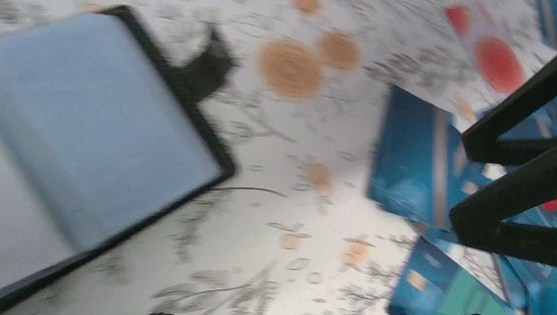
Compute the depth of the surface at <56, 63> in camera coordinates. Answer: 20.8 centimeters
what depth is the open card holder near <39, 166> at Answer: 18.9 centimeters
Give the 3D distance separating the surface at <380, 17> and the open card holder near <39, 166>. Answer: 23.2 centimeters
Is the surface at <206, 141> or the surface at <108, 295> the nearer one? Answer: The surface at <108, 295>
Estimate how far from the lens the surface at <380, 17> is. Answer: 30.1 centimeters
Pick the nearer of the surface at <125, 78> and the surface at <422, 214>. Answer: The surface at <125, 78>
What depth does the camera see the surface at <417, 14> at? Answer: 31.7 centimeters
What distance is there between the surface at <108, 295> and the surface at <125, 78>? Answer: 10.3 centimeters
